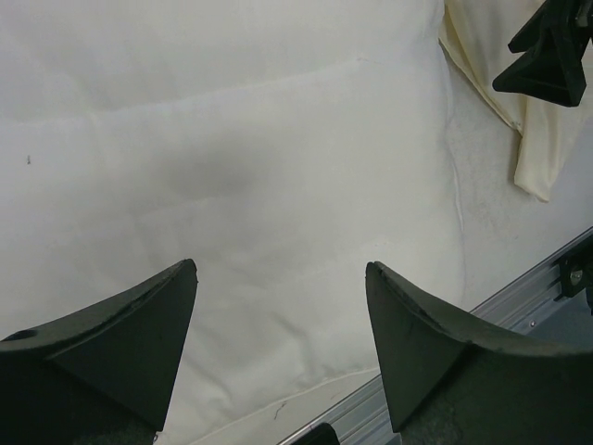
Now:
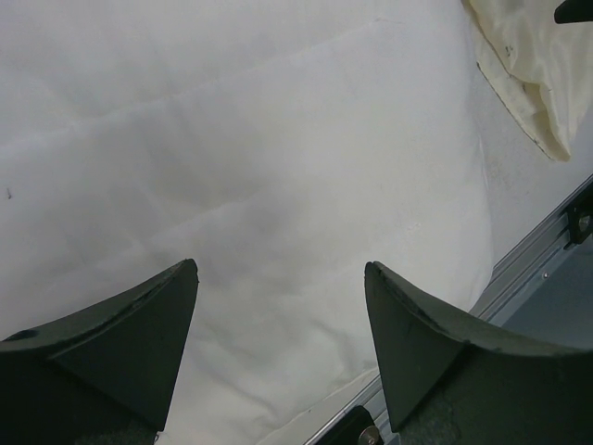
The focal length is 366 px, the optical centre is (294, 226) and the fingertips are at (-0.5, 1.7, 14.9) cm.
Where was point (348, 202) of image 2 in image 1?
[319, 212]
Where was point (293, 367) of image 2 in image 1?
[252, 357]
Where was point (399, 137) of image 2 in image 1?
[373, 161]
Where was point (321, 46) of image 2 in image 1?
[307, 75]
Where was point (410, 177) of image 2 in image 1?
[381, 198]
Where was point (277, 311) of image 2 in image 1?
[243, 300]
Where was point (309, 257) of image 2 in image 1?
[278, 256]
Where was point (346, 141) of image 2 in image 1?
[324, 159]
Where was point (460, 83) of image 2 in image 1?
[433, 120]
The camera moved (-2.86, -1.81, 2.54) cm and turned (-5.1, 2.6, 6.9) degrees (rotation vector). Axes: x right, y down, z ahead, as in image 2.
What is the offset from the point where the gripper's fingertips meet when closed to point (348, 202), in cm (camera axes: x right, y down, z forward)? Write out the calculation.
Match in image 1: (319, 212)
Lens distortion: small
Corrected for the turn = (319, 212) rotated by (5.1, -2.6, -6.9) degrees = (299, 177)
Parallax in x = 299 - 348 = -49 px
Pixels from centre = 299 - 294 = 5 px
Depth = (focal length · move right - pixels from centre · move ahead) / parallax = (366 · (-2.86) - 5 · 2.54) / (-49) = (-1046.76 - 12.7) / (-49) = -1059.46 / (-49) = 21.6 cm
Right of the camera = (x - centre x) · depth / focal length = (348 - 294) · 21.6 / 366 = 3.2 cm
Down from the camera = (y - centre y) · depth / focal length = (202 - 226) · 21.6 / 366 = -1.4 cm
From the fingertips = (right, down, depth) - fingertips = (3.2, -1.4, 21.6) - (-0.5, 1.7, 14.9) = (3.7, -3.1, 6.7) cm
If I closed now, would that point be between the fingertips? no
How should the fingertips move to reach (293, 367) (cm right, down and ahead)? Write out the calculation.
Match in image 1: (252, 357)
Lens distortion: small
Corrected for the turn = (252, 357) rotated by (5.1, -2.6, -6.9) degrees = (250, 327)
Parallax in x = 250 - 293 = -43 px
Pixels from centre = 250 - 294 = -44 px
Depth = (focal length · move right - pixels from centre · move ahead) / parallax = (366 · (-2.86) - (-44) · 2.54) / (-43) = (-1046.76 - (-111.76)) / (-43) = -935 / (-43) = 21.7 cm
Right of the camera = (x - centre x) · depth / focal length = (293 - 294) · 21.7 / 366 = -0.1 cm
Down from the camera = (y - centre y) · depth / focal length = (367 - 226) · 21.7 / 366 = 8.4 cm
From the fingertips = (right, down, depth) - fingertips = (-0.1, 8.4, 21.7) - (-0.5, 1.7, 14.9) = (0.4, 6.7, 6.8) cm
If I closed now, would that point be between the fingertips? no
